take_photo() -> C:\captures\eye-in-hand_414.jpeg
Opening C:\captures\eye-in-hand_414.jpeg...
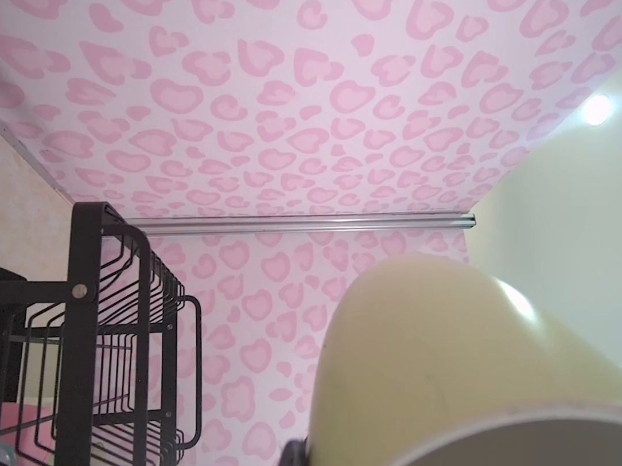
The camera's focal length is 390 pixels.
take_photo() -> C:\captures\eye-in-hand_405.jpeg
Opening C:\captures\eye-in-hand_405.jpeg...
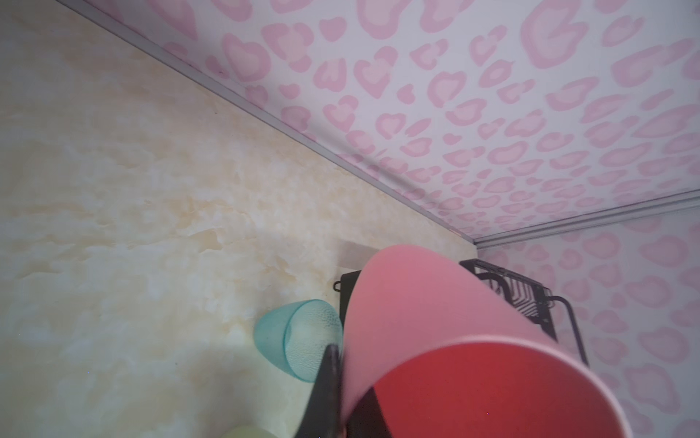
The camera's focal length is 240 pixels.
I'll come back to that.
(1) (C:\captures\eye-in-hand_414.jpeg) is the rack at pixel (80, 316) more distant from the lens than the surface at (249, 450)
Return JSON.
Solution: {"result": false}
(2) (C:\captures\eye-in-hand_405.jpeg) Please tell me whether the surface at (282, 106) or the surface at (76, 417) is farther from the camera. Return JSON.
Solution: {"result": "surface at (282, 106)"}
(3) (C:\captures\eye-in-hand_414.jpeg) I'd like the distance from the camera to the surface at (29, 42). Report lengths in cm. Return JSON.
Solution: {"result_cm": 46.9}
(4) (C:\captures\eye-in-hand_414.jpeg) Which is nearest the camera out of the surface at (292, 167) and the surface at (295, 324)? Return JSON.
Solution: {"result": "surface at (292, 167)"}
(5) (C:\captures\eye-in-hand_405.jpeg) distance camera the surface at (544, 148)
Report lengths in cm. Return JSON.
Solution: {"result_cm": 50.0}
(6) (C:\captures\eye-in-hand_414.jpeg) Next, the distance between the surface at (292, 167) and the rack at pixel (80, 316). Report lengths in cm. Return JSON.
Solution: {"result_cm": 58.6}
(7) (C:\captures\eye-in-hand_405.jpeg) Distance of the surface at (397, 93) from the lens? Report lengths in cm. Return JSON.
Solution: {"result_cm": 42.1}
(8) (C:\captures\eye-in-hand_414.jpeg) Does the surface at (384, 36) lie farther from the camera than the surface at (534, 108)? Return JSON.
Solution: {"result": false}
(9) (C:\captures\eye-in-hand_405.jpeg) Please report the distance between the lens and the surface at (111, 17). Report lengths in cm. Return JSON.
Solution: {"result_cm": 34.5}
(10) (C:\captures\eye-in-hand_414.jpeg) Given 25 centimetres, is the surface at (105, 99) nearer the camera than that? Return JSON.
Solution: {"result": false}
